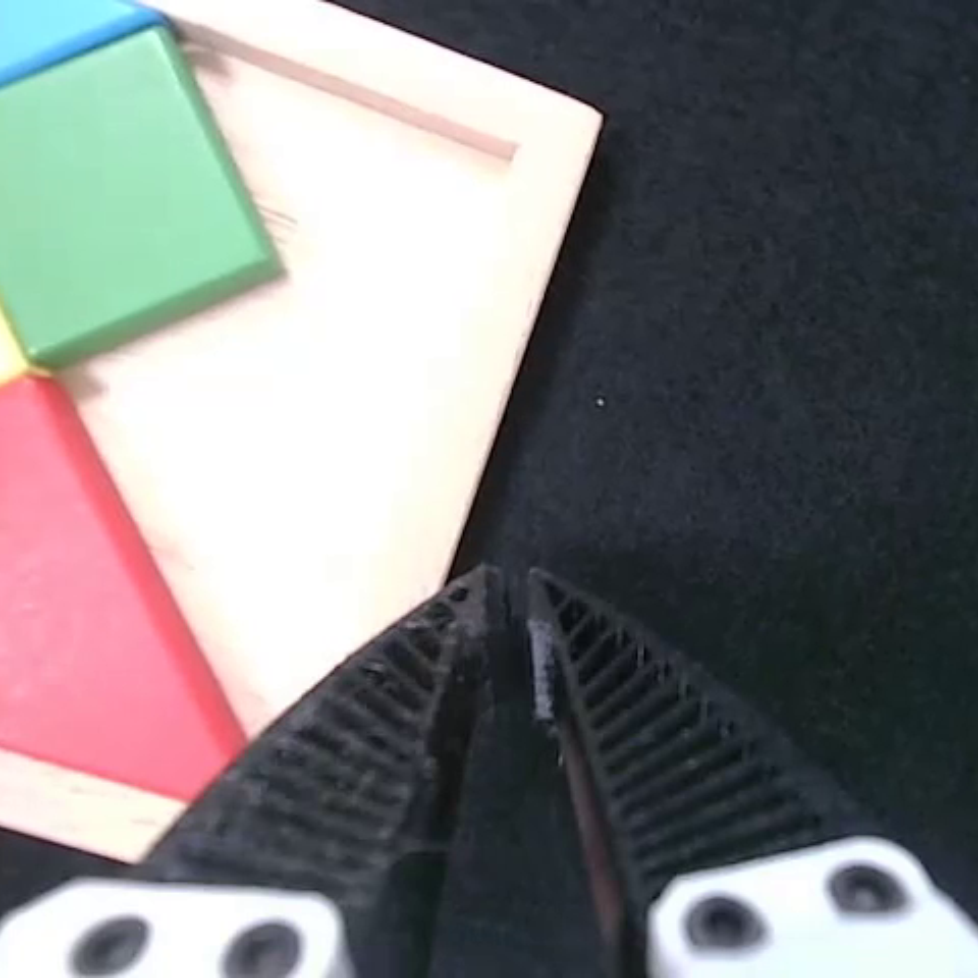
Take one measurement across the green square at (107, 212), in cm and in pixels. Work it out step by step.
True size ~ 3.8 cm
Edges: (42, 71), (159, 325)
Apparent size = sqrt((159 - 42)**2 + (325 - 71)**2) = 280 px
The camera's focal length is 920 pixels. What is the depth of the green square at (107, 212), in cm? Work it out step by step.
Distance = focal length * true size / apparent size = 920 * 3.8 / 280 = 12.5 cm
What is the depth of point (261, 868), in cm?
8.1
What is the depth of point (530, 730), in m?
0.14
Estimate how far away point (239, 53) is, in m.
0.13
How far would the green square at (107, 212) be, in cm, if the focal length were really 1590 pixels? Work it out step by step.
Distance = focal length * true size / apparent size = 1590 * 3.8 / 280 = 21.6 cm
